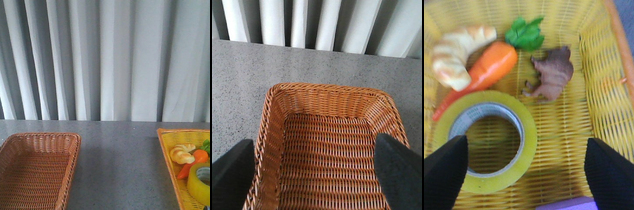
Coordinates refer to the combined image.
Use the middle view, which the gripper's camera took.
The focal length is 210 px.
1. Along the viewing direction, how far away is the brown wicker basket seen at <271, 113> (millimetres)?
Approximately 373 mm.
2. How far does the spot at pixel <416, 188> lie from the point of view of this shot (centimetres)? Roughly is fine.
That's 7 cm.
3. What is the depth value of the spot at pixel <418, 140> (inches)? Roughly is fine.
About 18 in.
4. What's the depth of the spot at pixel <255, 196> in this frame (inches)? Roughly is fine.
About 11 in from the camera.
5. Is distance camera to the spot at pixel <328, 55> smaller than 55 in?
Yes
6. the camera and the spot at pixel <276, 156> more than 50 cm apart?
No
